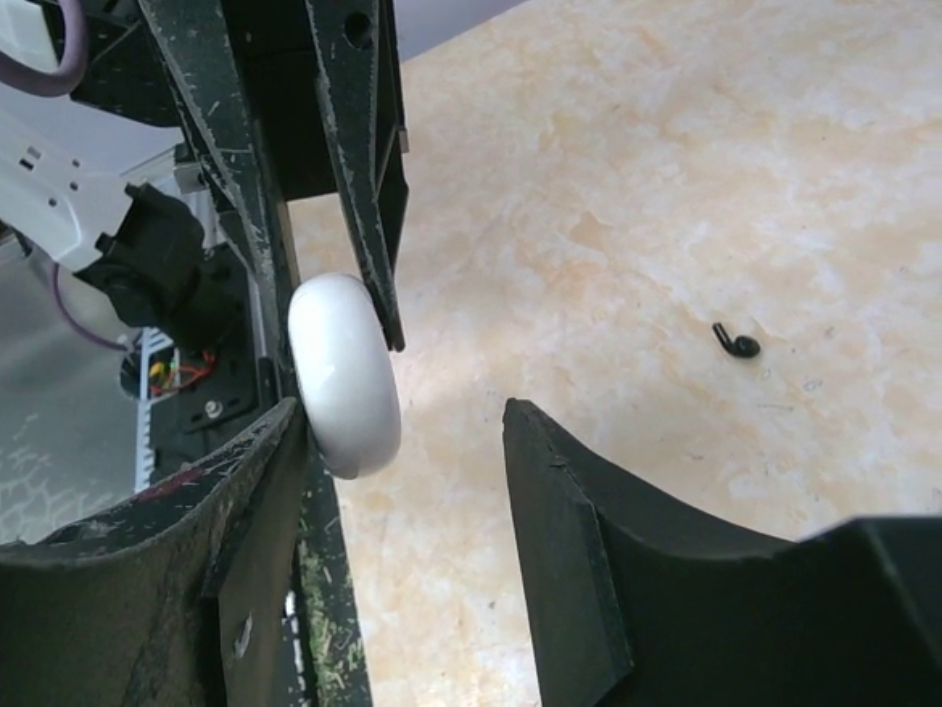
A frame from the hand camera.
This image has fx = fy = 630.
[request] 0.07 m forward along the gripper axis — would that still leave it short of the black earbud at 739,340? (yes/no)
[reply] Yes
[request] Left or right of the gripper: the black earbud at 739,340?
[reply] Right
